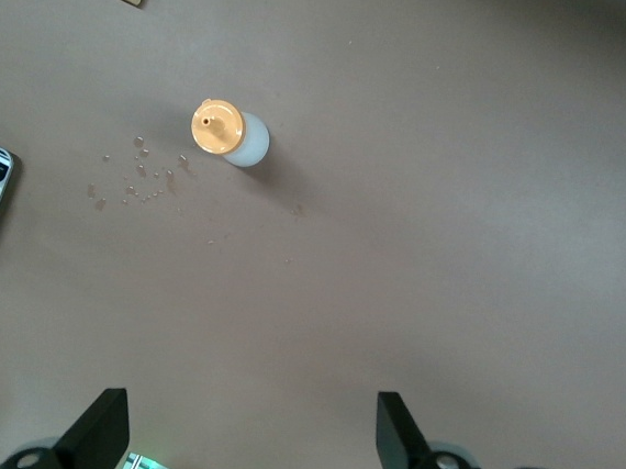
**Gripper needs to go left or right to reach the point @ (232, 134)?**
left

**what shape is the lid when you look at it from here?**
it looks round, with a little nub in the middle.

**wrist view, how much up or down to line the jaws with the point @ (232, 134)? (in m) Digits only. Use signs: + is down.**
-0.140

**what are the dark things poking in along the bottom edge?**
the gripper's fingers

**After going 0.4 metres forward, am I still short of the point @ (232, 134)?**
No

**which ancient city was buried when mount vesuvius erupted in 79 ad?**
pompeii was buried, along with nearby towns like herculaneum.

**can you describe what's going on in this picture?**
a small bottle with a yellow-orange cap and a pale, whitish body sits on a plain grey-brown surface, with drops of liquid scattered beside it. two dark gripper fingers poke in at the bottom, and bits of other objects are cut off at the left and top edges. most of the surface is empty.

